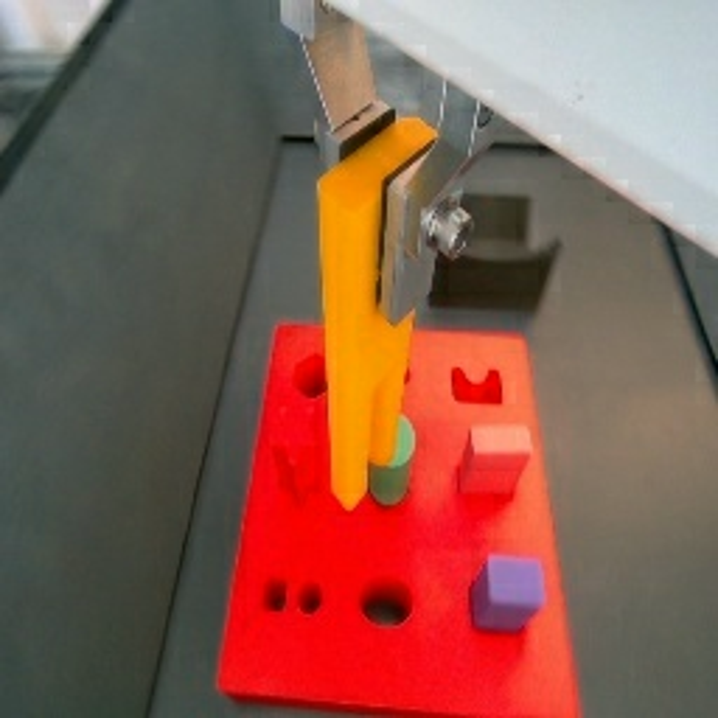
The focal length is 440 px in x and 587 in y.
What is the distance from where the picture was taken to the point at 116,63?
17.26 inches

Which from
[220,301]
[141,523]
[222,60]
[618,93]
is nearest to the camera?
[618,93]

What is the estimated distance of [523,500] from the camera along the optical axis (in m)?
0.331

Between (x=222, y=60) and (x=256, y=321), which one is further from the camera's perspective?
(x=222, y=60)

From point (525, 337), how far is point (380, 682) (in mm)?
301

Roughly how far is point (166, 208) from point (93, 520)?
23.8 cm

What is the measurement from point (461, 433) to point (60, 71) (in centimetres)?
47.1

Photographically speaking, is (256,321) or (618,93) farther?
(256,321)

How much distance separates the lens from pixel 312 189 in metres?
0.582

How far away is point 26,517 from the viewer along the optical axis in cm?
29.1

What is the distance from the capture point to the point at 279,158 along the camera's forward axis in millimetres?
615

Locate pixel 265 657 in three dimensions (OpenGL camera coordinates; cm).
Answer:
(-5.7, -14.7, -28.8)

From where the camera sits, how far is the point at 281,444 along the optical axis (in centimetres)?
30.1

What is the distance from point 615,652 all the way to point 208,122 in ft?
1.839

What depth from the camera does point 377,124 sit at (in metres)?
0.132

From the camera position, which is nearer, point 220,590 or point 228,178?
point 220,590

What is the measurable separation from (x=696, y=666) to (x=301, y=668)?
11.44 inches

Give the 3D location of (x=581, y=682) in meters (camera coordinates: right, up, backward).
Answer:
(0.170, -0.177, -0.319)

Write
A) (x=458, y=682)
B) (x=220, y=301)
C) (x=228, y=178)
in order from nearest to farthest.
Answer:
(x=458, y=682)
(x=220, y=301)
(x=228, y=178)

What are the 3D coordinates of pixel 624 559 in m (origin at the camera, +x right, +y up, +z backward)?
(0.225, -0.122, -0.357)

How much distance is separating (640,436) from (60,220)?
53.1cm

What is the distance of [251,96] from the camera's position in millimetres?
593

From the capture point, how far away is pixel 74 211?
0.369 m
